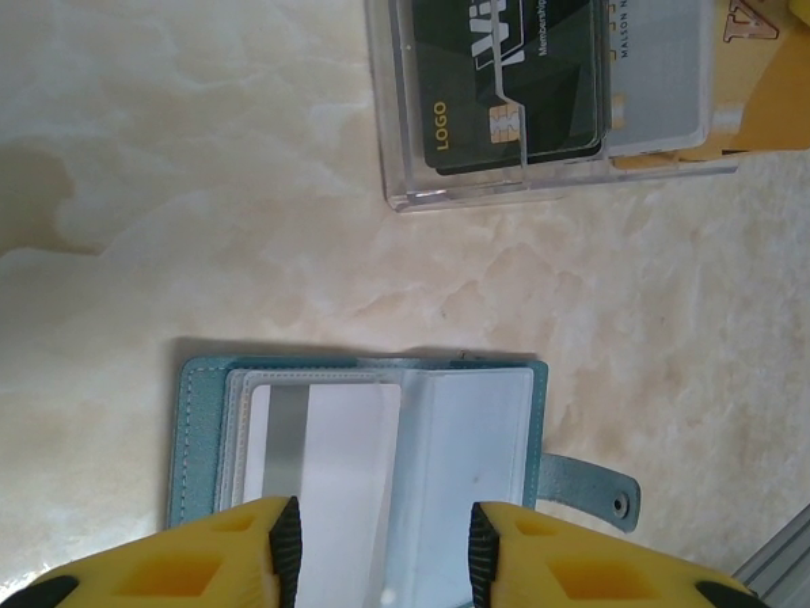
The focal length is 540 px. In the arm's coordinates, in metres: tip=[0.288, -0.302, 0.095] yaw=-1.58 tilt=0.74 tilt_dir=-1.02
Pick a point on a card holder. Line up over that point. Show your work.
Card holder: pixel (499, 455)
Going straight down, the gripper lands at: (232, 434)
Offset right in the picture ≈ 0.111 m
Offset up in the picture ≈ -0.027 m
Picture right, in the arm's axes = (cos(yaw), sin(yaw)) = (cos(-1.58), sin(-1.58)) = (-0.009, -1.000)
Picture up, in the arm's axes = (-sin(yaw), cos(yaw)) = (1.000, -0.009)
Move = offset right · picture right + offset up · picture up = 0.111 · (-0.009, -1.000) + (-0.027) · (1.000, -0.009) = (-0.028, -0.111) m
Goal = tip + move = (0.288, -0.302) + (-0.028, -0.111) = (0.260, -0.413) m
Length of the move = √((-0.028)² + (-0.111)²) = 0.114 m
Lined up already (within 0.02 m)? 0.114 ≥ 0.02, so no
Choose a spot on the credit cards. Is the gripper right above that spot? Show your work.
Credit cards: pixel (513, 82)
Going straight down, the gripper lands at: (232, 434)
Offset right in the picture ≈ 0.092 m
Offset up in the picture ≈ 0.110 m
Picture right, in the arm's axes = (cos(yaw), sin(yaw)) = (cos(-1.58), sin(-1.58)) = (-0.009, -1.000)
Picture up, in the arm's axes = (-sin(yaw), cos(yaw)) = (1.000, -0.009)
Move = offset right · picture right + offset up · picture up = 0.092 · (-0.009, -1.000) + 0.110 · (1.000, -0.009) = (0.109, -0.093) m
Goal = tip + move = (0.288, -0.302) + (0.109, -0.093) = (0.397, -0.395) m
Length of the move = √(0.109² + (-0.093)²) = 0.143 m
Lined up (within 0.02 m)? 0.143 ≥ 0.02, so no
